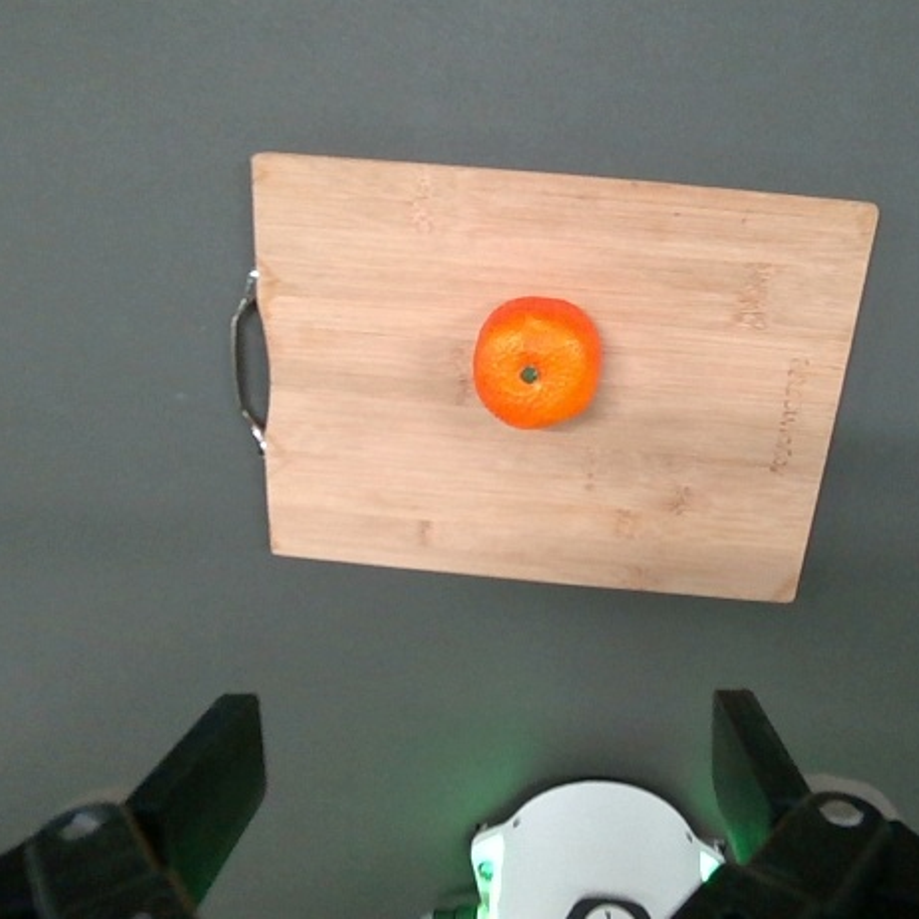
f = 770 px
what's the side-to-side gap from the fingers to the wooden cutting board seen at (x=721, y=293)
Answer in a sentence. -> With respect to the gripper tips, the lateral displacement of the wooden cutting board seen at (x=721, y=293) is 0.108m to the right.
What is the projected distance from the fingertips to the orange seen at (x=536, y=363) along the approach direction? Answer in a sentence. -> The forward offset of the orange seen at (x=536, y=363) from the gripper's fingertips along the approach axis is 0.222m.
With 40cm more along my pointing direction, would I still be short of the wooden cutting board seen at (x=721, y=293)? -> No.
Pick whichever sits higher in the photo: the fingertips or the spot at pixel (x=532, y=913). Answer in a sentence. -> In the photo, the fingertips appear higher than the spot at pixel (x=532, y=913).
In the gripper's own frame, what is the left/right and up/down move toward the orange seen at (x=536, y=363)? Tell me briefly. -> You'd move 0.009m to the right and 0.086m up.
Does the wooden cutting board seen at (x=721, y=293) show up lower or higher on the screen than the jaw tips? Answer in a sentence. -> The wooden cutting board seen at (x=721, y=293) is higher in the camera image.
